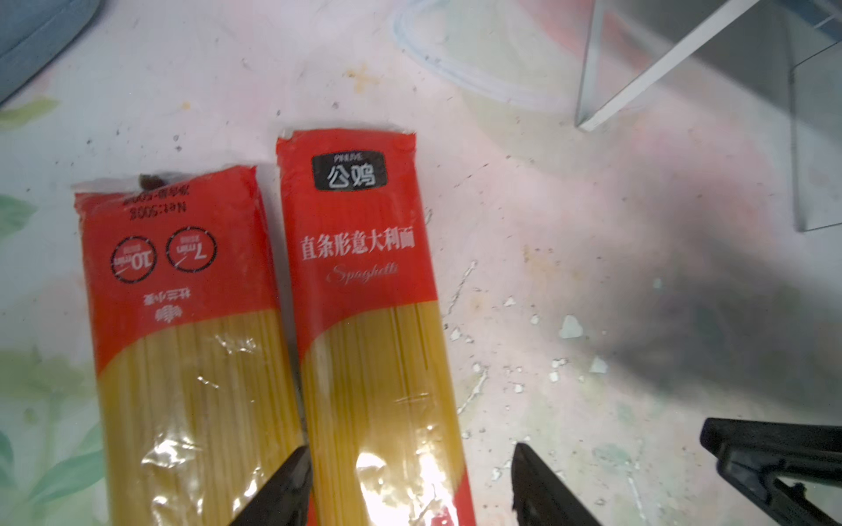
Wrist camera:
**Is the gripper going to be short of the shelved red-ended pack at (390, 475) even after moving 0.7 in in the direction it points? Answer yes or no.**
yes

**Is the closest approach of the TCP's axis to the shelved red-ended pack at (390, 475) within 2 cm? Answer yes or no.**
no

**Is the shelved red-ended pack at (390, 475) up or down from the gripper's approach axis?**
down

